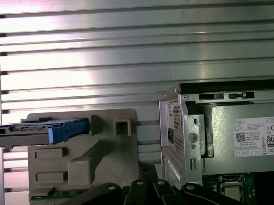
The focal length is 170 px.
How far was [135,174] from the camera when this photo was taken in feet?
1.10

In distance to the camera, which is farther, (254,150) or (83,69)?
(83,69)

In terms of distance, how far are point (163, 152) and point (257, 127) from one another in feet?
0.54

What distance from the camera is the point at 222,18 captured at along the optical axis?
35.3 cm

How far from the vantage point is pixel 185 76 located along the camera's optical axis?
0.35 metres

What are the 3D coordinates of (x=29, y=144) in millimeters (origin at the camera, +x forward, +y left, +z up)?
(187, 120, -45)

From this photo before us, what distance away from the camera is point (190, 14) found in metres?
0.35

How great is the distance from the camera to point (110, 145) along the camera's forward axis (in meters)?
0.34

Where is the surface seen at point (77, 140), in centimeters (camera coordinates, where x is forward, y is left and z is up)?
(33.3, 11.9, -7.2)

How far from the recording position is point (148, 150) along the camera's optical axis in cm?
34.2

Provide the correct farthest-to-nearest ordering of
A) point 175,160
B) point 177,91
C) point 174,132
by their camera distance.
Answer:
point 174,132
point 175,160
point 177,91

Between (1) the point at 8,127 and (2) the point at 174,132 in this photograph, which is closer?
(1) the point at 8,127

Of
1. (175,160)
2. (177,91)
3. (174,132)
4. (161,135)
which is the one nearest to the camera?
(177,91)

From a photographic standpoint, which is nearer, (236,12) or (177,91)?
(177,91)

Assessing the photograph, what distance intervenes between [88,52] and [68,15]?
0.09 metres

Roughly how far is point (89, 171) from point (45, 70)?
0.816ft

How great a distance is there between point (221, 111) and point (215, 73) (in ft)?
0.63

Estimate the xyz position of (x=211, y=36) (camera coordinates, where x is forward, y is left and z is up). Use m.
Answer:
(0.351, -0.156, 0.143)

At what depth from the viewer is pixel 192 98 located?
0.18 m

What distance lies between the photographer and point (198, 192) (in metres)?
0.10

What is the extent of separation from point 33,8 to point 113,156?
0.35m

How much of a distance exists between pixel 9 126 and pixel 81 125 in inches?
3.81

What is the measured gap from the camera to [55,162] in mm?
328
